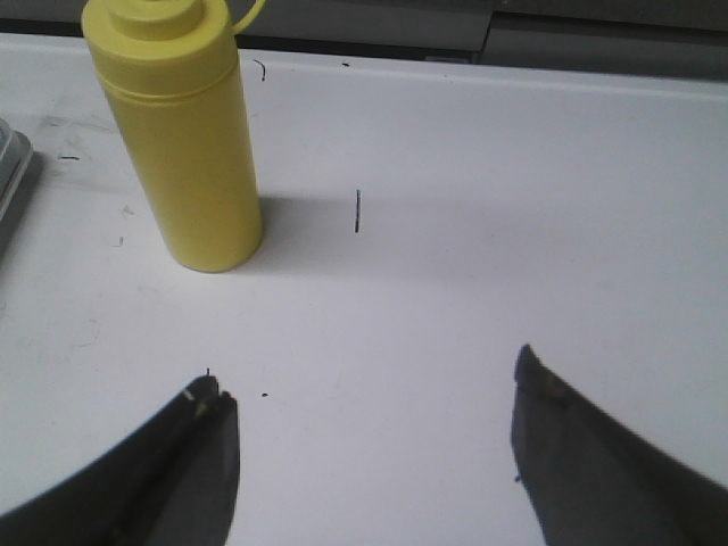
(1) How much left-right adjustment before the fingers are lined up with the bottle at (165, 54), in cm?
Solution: Probably 8.2cm to the left.
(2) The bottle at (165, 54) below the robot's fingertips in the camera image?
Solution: No.
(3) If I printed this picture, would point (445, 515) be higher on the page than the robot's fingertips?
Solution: No.
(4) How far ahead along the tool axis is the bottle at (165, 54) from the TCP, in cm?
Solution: That'd be 14.2cm.
